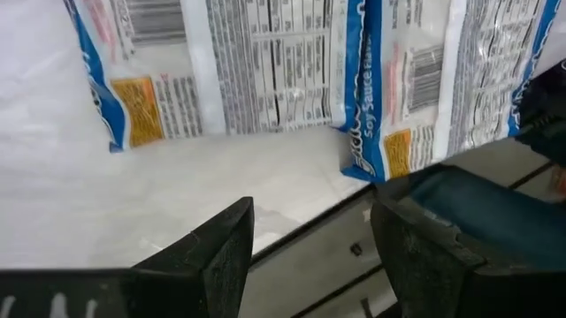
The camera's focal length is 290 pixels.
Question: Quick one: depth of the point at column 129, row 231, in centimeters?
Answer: 18.1 centimeters

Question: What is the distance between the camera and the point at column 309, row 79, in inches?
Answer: 5.0 inches

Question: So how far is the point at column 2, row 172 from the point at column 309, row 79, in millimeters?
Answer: 155 millimeters

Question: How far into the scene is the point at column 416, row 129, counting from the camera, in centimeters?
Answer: 16.3 centimeters

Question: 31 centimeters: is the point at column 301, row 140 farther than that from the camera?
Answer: no

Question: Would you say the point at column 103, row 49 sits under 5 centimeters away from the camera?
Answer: no

